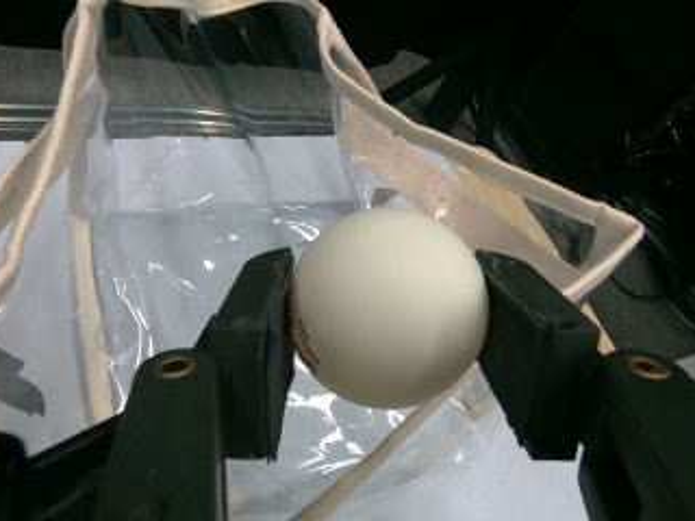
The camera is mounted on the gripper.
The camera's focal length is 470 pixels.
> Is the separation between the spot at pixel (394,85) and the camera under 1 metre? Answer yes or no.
no
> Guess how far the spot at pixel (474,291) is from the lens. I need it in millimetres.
about 88 millimetres
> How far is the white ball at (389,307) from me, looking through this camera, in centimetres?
about 8.2 centimetres
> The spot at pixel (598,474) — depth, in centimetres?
about 6.7 centimetres
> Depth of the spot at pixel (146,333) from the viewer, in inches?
about 11.6 inches
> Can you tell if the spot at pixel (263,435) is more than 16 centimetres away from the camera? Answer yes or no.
no
